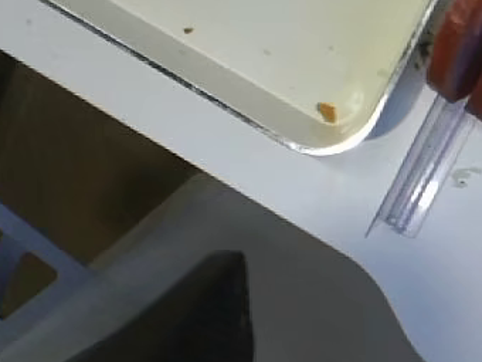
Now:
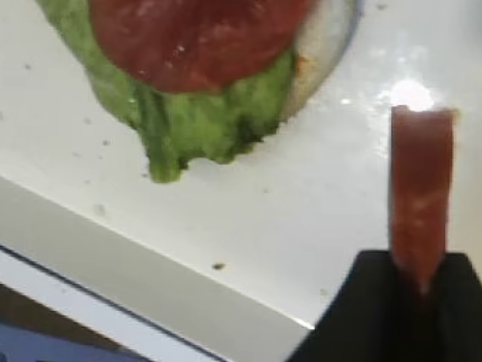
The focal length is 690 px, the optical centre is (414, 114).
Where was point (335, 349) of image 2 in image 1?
on the gripper
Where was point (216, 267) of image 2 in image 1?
[186, 31]
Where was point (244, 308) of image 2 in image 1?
[203, 62]
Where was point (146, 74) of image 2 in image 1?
out of view
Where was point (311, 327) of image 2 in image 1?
on the gripper
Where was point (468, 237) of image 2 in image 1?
[385, 8]
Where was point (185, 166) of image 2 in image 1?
out of view
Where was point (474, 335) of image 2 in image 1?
on the gripper
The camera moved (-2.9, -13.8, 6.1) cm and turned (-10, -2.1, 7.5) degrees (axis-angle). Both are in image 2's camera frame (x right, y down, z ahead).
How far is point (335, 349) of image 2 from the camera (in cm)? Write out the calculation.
Match in image 1: it moves with the camera, so can't triangulate
Depth: about 8.6 cm
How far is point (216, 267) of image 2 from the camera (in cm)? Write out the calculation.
Match in image 1: (186, 31)
Lens distortion: small
Without the rotation = (186, 31) rotated by (10, 2.1, -7.5) degrees = (190, -63)
Parallax in y = -63 - 267 = -330 px
Pixels from centre = -63 - 114 = -177 px
Depth = (focal length * move down - pixels from centre * move ahead) / parallax = (690 * (-13.8) - (-177) * 6.1) / (-330) = (-9522 - (-1079.7)) / (-330) = -8442.3 / (-330) = 25.6 cm
